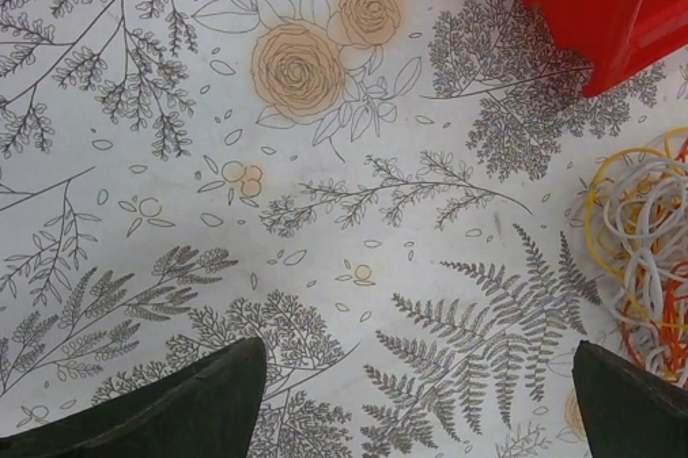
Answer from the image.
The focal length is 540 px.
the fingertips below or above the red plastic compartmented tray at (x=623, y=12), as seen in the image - below
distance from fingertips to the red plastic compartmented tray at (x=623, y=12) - 15.6 centimetres
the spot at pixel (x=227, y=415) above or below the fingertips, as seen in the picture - below
